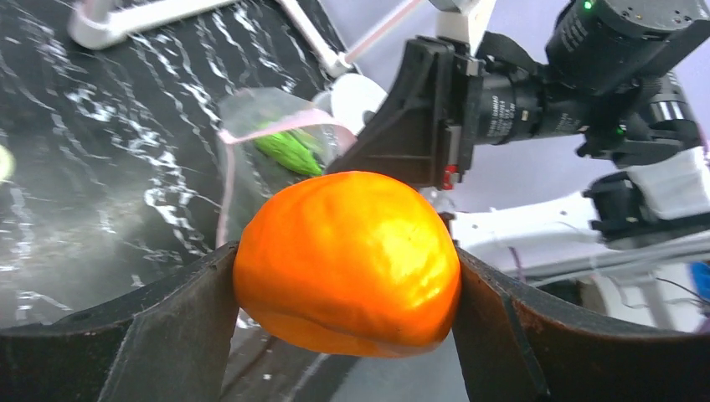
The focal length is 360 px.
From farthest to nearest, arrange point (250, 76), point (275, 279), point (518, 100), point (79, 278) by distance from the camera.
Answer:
1. point (250, 76)
2. point (79, 278)
3. point (518, 100)
4. point (275, 279)

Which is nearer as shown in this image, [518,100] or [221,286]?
[221,286]

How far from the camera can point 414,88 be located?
23.7 centimetres

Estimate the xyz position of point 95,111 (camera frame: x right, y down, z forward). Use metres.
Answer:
(-0.287, -0.105, 0.407)

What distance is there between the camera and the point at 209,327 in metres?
0.11

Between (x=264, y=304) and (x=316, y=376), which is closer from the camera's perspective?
(x=264, y=304)

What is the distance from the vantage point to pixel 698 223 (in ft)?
1.29

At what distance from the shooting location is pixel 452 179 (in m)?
0.26

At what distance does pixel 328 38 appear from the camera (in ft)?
2.48

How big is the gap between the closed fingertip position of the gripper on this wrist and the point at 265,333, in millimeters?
373

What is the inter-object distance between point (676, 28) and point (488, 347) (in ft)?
0.69

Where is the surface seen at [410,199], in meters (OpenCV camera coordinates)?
(0.020, -0.002, 0.116)

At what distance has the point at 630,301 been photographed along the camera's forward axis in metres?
0.78

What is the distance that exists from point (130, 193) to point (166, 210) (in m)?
0.04

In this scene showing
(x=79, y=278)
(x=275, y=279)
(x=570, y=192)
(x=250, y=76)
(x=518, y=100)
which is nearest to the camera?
(x=275, y=279)

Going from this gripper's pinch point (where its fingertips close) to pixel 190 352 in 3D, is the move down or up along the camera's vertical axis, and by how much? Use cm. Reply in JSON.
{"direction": "down", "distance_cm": 2.1}

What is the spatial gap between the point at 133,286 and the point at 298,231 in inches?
14.05

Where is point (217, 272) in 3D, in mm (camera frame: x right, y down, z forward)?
(-41, 21, 112)

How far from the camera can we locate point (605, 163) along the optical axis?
67.1 centimetres

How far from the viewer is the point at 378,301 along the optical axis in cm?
9.6

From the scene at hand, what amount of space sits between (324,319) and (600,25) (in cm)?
22.3

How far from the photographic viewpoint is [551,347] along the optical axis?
0.218 ft

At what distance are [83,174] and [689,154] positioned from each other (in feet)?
1.92

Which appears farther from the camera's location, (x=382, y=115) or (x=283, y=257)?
(x=382, y=115)

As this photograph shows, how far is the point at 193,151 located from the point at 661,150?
48.4 centimetres

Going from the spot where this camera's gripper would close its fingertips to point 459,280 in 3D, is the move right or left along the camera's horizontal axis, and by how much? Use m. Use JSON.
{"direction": "right", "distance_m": 0.038}

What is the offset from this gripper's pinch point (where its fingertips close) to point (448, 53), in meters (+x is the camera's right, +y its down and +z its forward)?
(0.065, -0.113, 0.076)
